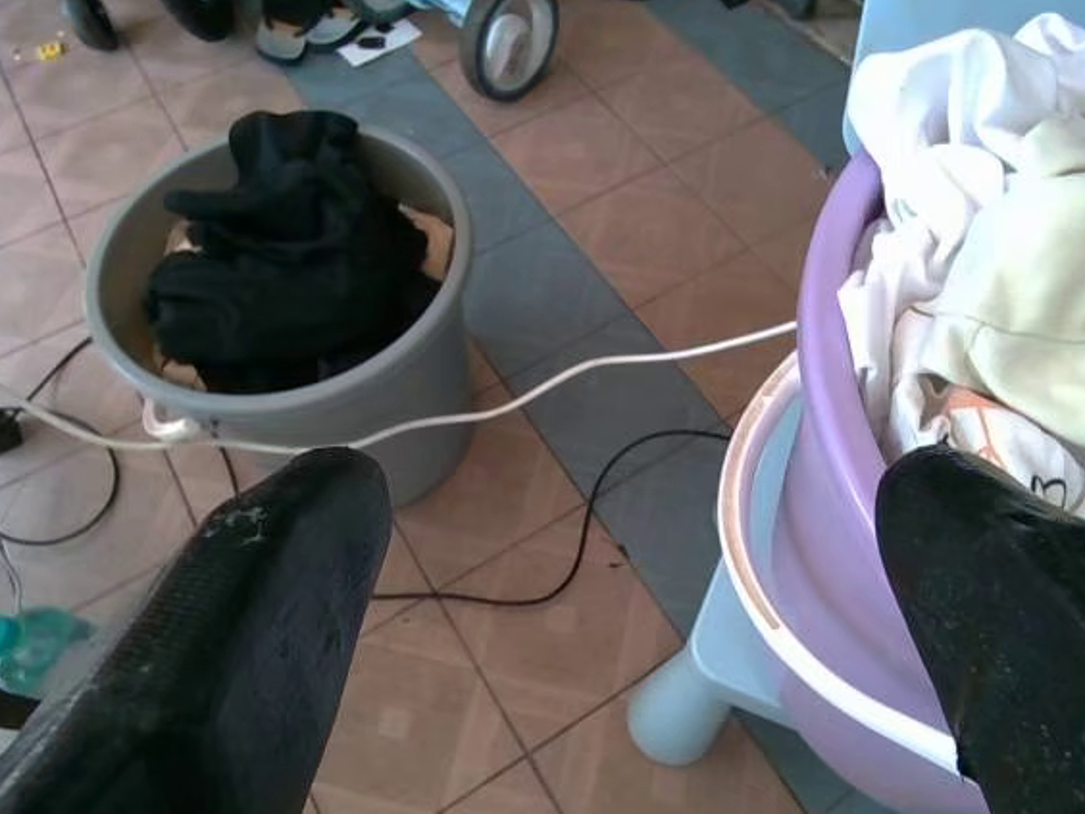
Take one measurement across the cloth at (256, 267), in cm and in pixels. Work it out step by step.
True span ~ 20.5 cm
Opposite edges: (154, 330), (377, 193)
Span in pixels = sqrt((377 - 154)**2 + (330 - 193)**2) = 262 px
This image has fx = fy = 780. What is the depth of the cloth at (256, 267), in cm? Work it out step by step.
Depth = focal length * true span / span in pixels = 780 * 20.5 / 262 = 61.0 cm
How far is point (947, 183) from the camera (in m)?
0.253
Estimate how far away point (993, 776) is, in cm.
7.6
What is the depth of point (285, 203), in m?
0.612
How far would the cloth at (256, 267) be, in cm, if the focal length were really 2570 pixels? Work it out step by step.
Depth = focal length * true span / span in pixels = 2570 * 20.5 / 262 = 201.1 cm
